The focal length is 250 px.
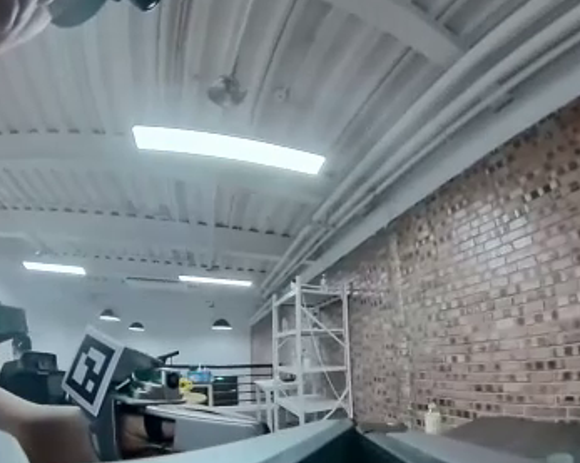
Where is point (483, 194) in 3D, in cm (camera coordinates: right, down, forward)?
(118.2, -29.4, 131.4)

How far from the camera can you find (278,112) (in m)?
2.036

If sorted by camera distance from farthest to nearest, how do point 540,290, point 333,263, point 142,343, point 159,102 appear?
point 142,343
point 333,263
point 159,102
point 540,290

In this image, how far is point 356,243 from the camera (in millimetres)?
2753

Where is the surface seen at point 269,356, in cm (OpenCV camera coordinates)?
(-42.1, 211.8, 405.4)

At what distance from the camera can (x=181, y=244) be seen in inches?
141.49

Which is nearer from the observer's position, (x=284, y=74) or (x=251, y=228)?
(x=284, y=74)

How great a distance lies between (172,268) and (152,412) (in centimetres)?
493.1

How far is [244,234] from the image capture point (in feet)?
12.668

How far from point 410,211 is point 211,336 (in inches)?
158.84

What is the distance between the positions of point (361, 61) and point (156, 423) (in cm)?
199.2

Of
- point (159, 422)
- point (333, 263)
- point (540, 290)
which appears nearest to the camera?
point (159, 422)

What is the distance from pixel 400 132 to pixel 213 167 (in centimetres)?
161.3

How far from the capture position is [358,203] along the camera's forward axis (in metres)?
2.344

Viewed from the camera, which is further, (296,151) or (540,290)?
(296,151)

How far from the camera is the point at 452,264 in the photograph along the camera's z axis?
144.4 cm

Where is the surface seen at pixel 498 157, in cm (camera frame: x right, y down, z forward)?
(124.2, -53.5, 124.9)

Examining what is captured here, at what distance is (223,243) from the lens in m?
3.747

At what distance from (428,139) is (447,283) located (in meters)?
0.995

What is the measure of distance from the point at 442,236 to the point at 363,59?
1.332m

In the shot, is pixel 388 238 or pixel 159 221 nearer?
pixel 388 238

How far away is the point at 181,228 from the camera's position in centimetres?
364.6

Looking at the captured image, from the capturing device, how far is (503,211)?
3.782ft
